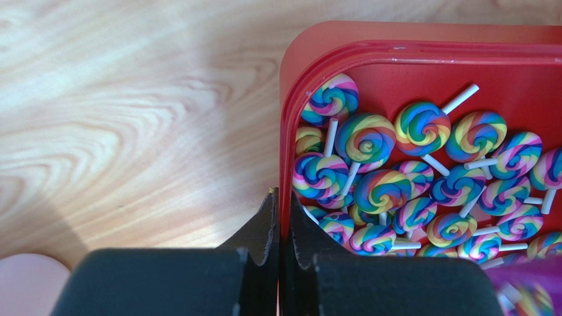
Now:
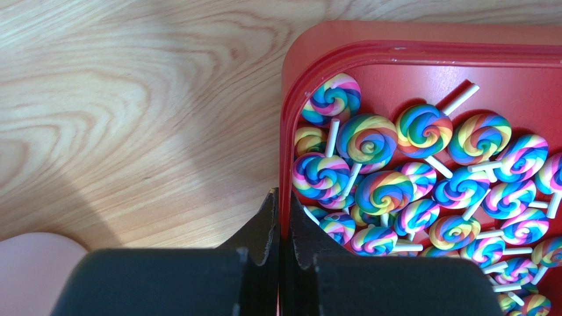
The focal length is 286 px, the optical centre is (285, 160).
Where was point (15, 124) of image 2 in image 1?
[14, 164]
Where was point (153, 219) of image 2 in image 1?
[127, 241]
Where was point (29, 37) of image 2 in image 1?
[29, 99]
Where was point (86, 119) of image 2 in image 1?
[71, 159]
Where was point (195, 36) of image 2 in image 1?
[155, 95]
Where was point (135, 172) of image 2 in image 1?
[111, 201]
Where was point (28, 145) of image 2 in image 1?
[24, 180]
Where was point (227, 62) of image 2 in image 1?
[182, 114]
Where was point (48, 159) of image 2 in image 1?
[39, 191]
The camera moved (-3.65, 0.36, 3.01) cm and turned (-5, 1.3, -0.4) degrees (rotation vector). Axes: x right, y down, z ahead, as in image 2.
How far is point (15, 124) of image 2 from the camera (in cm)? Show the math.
Match in image 1: (14, 164)
Lens distortion: small
Corrected for the turn = (14, 164) rotated by (5, -1.3, 0.4) degrees = (1, 137)
Shift in x = 1 - 15 = -14 px
Pixels from centre = 1 - 285 = -284 px
Depth = (focal length × move right - pixels from centre × move ahead) / shift = (286 × (-3.65) - (-284) × 3.01) / (-14) = (-1043.9 - (-854.84)) / (-14) = -189.06 / (-14) = 13.5 cm
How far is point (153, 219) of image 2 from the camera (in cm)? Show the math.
Match in image 1: (127, 241)
Lens distortion: small
Corrected for the turn = (127, 241) rotated by (5, -1.3, 0.4) degrees = (121, 214)
Shift in x = 121 - 153 = -32 px
Pixels from centre = 121 - 285 = -164 px
Depth = (focal length × move right - pixels from centre × move ahead) / shift = (286 × (-3.65) - (-164) × 3.01) / (-32) = (-1043.9 - (-493.64)) / (-32) = -550.26 / (-32) = 17.2 cm
